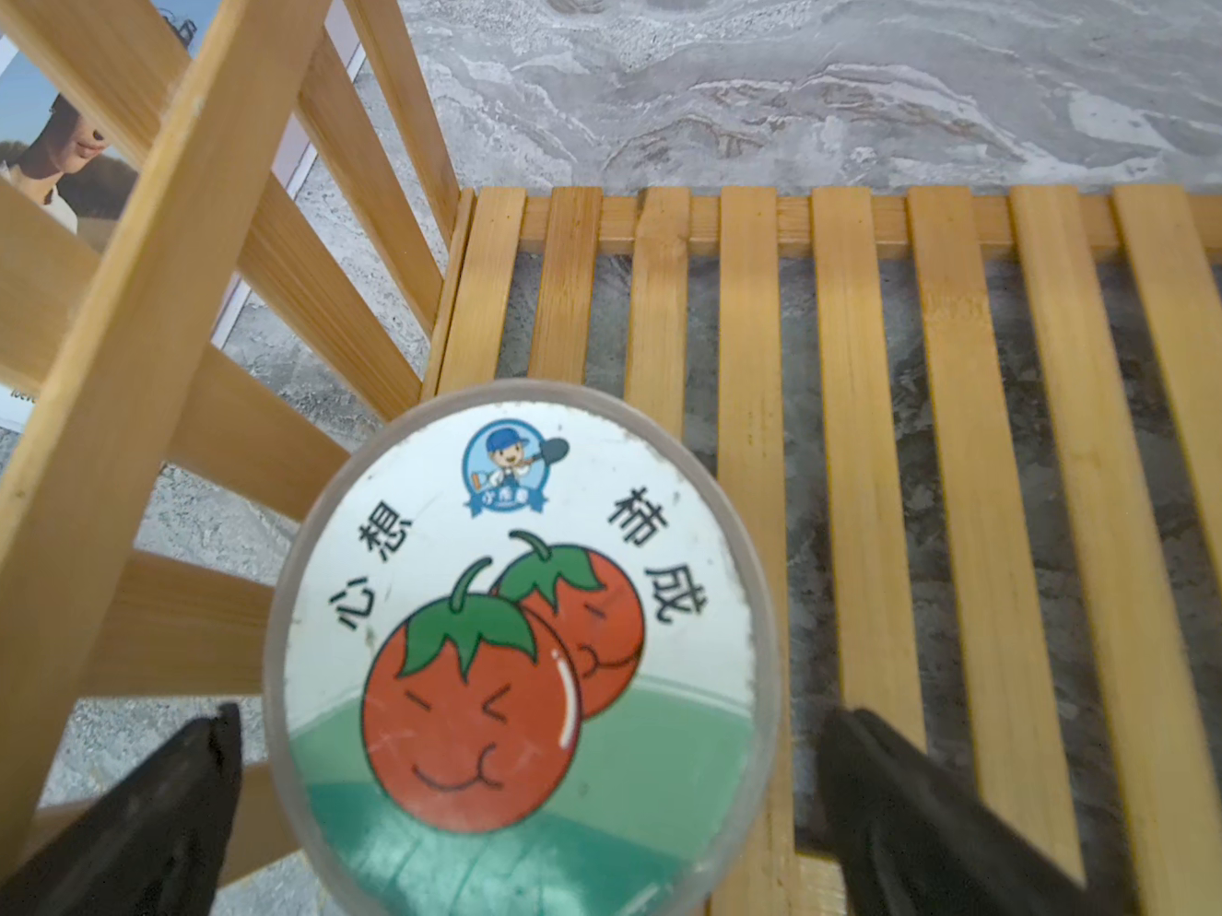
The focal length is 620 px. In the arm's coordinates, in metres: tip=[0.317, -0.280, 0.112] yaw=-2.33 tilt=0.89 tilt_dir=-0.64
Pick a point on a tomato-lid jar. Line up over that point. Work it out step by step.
Tomato-lid jar: at (518, 623)
Spot straight below the gripper: (526, 726)
Offset right in the image: about 0.000 m
Offset up in the image: about 0.013 m
Image right, in the arm's axes = (cos(yaw), sin(yaw)) = (cos(-2.33), sin(-2.33)) = (-0.688, -0.725)
Image up, in the arm's axes = (-sin(yaw), cos(yaw)) = (0.725, -0.688)
Move = offset right * image right + offset up * image up = 0.000 * (-0.688, -0.725) + 0.013 * (0.725, -0.688) = (0.009, -0.009) m
Goal = tip + move = (0.317, -0.280) + (0.009, -0.009) = (0.326, -0.289) m
Distance to move = sqrt(0.009^2 + (-0.009)^2) = 0.013 m
Lined up already (within 0.02 m)? 0.013 < 0.02, so yes
